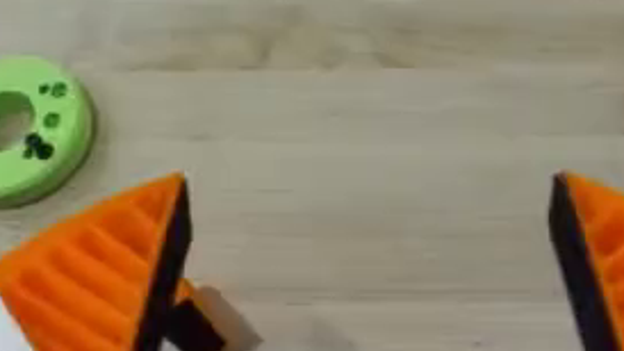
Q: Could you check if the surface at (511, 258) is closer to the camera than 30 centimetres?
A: no
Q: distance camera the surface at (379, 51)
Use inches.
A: 18.9 inches
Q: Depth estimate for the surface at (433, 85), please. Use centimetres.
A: 46.7 centimetres
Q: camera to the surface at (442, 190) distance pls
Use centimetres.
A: 43.9 centimetres
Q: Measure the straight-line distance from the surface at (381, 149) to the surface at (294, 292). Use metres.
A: 0.092 metres
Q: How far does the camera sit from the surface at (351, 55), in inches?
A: 19.0 inches
